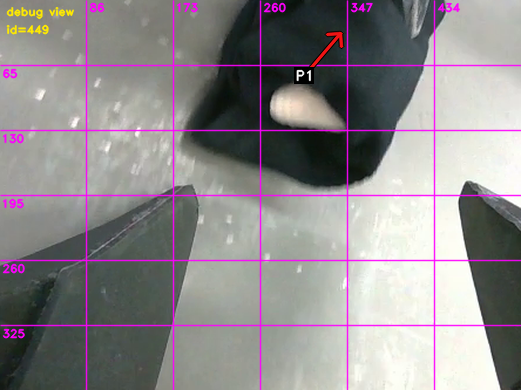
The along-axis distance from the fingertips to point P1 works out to 3.2 cm.
